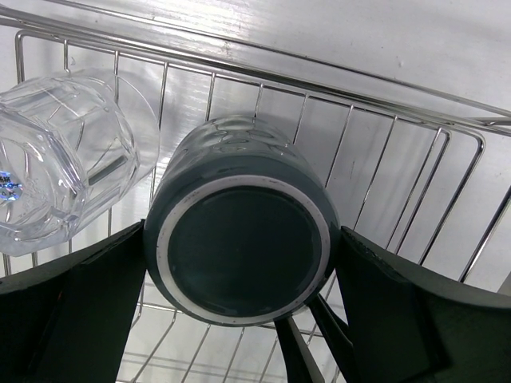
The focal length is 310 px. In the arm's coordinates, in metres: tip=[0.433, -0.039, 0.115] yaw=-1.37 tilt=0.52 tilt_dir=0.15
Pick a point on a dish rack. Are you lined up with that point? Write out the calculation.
Dish rack: at (407, 155)
Where the gripper would land: (241, 230)
Offset right in the image ≈ 0.124 m
Offset up in the image ≈ 0.014 m
Image right, in the arm's axes = (cos(yaw), sin(yaw)) = (cos(-1.37), sin(-1.37)) = (0.199, -0.980)
Image up, in the arm's axes = (-sin(yaw), cos(yaw)) = (0.980, 0.199)
Move = offset right × image right + offset up × image up = 0.124 × (0.199, -0.980) + 0.014 × (0.980, 0.199) = (0.038, -0.119) m
Goal = tip + move = (0.433, -0.039) + (0.038, -0.119) = (0.471, -0.158) m
Distance to move = √(0.038² + (-0.119)²) = 0.125 m
Lined up (within 0.02 m)? 0.125 ≥ 0.02, so no
